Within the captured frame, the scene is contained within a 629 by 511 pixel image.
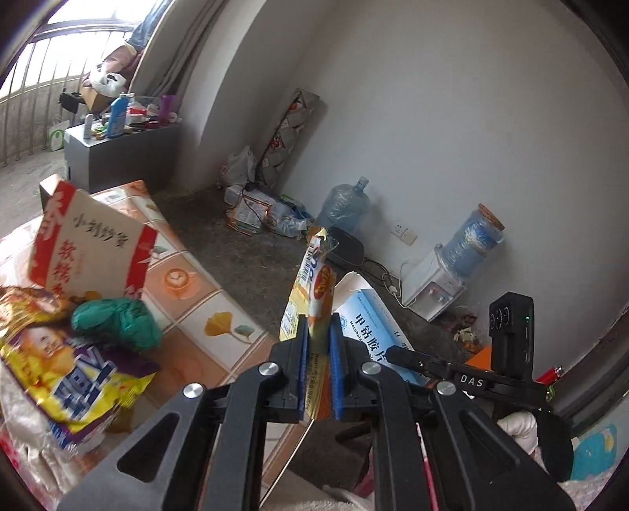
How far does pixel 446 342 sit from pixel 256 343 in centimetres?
153.4

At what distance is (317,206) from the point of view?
1694mm

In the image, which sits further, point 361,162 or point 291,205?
point 291,205

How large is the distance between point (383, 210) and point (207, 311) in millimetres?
1431

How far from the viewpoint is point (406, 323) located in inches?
53.77

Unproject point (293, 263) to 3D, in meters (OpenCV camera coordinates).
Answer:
(-0.116, -0.004, 1.278)

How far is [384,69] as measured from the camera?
1.102 metres

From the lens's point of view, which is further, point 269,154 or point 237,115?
point 269,154

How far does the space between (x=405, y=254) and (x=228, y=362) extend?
5.067 feet

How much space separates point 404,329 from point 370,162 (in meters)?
1.052

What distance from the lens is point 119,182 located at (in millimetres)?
805

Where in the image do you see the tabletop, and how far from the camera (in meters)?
(220, 334), 0.306 meters

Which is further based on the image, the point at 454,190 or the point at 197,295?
the point at 454,190

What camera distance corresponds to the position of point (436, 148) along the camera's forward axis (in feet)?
4.059

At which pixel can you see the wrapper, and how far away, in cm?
(317, 291), 10.2 cm

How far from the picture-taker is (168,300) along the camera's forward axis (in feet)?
0.983

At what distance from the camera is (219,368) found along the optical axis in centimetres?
27.1

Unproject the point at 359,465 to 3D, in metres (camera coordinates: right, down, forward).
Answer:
(0.159, 0.719, 0.635)

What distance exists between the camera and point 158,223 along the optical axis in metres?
0.390
